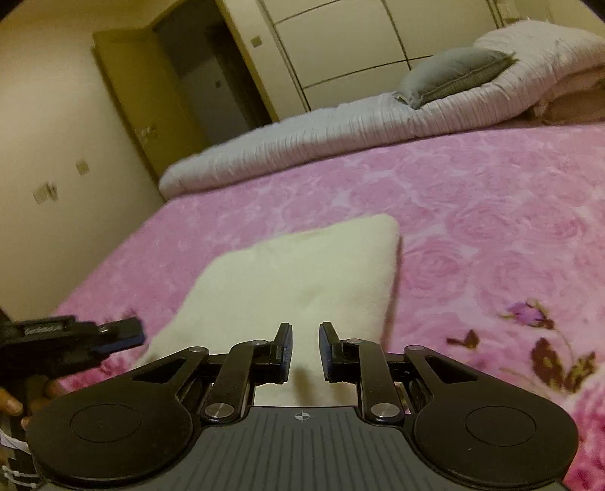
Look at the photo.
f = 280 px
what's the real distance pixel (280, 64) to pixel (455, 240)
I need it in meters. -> 2.03 meters
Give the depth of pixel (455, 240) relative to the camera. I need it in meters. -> 0.32 meters
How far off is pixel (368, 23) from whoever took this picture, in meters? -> 1.38 meters
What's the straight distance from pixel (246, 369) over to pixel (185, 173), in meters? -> 1.31 meters
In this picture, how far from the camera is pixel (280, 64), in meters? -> 1.72 meters
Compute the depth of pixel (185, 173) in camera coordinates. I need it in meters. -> 1.20 meters
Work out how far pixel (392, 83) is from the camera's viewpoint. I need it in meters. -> 1.63 meters
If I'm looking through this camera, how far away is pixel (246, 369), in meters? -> 0.08 meters
